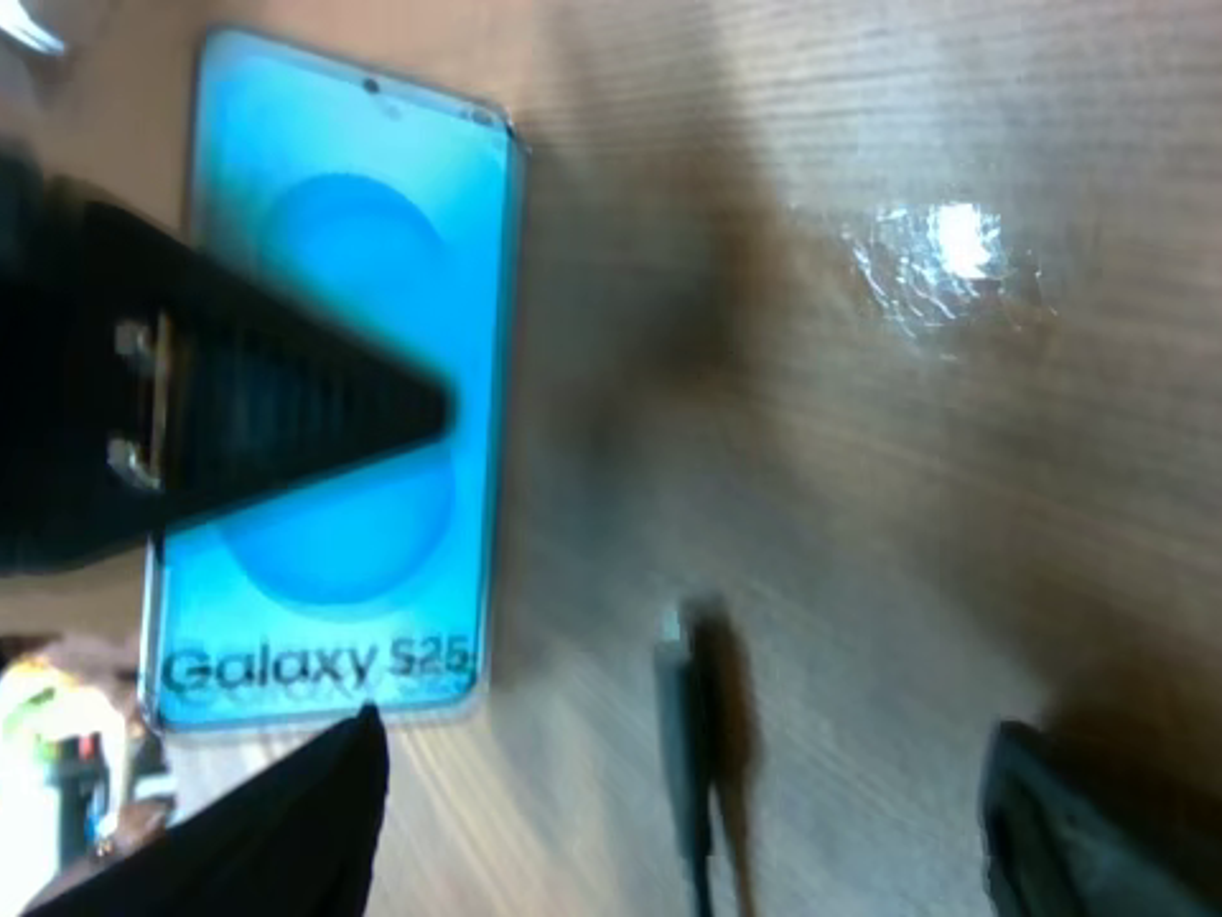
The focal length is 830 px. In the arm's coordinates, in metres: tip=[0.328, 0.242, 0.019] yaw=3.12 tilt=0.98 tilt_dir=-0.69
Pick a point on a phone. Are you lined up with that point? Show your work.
Phone: at (319, 599)
Spot straight below the gripper: (869, 720)
Error right in the picture ≈ -0.111 m
Error up in the picture ≈ 0.013 m
Picture right, in the arm's axes = (cos(yaw), sin(yaw)) = (cos(3.12), sin(3.12)) = (-1.000, 0.022)
Picture up, in the arm's axes = (-sin(yaw), cos(yaw)) = (-0.022, -1.000)
Move = error right × picture right + error up × picture up = -0.111 × (-1.000, 0.022) + 0.013 × (-0.022, -1.000) = (0.111, -0.015) m
Target = tip + move = (0.328, 0.242) + (0.111, -0.015) = (0.439, 0.227) m
Length of the move = √(0.111² + (-0.015)²) = 0.112 m
Lined up (within 0.02 m)? 0.112 ≥ 0.02, so no
